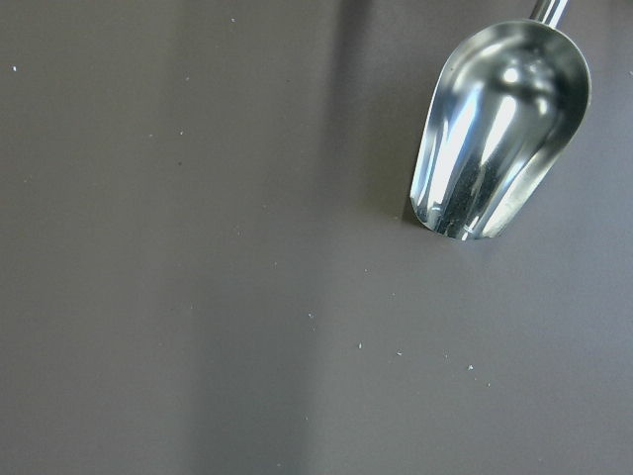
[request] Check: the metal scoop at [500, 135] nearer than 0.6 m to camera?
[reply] yep
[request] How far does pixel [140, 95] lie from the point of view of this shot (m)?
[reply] 0.351 m
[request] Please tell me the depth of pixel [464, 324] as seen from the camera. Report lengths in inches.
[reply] 13.0 in
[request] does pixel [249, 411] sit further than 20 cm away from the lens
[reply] yep
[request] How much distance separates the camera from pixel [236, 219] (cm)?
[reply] 34.3 cm
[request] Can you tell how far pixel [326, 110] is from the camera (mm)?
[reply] 343 mm
